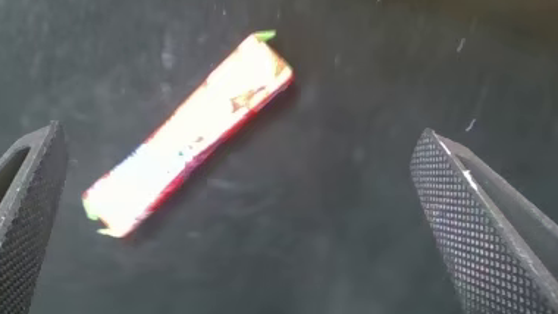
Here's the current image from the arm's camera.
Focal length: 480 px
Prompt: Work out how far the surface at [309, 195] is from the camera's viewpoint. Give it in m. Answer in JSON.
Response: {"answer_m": 0.258}

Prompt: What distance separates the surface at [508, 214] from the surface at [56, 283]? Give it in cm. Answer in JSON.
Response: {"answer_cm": 24.8}

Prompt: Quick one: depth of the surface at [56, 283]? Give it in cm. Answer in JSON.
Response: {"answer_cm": 26.6}

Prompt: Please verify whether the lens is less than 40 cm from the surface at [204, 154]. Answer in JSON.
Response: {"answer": true}

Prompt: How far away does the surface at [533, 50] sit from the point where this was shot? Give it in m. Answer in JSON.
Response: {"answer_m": 0.253}

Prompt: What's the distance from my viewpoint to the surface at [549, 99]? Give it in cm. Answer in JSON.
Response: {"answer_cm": 25.3}

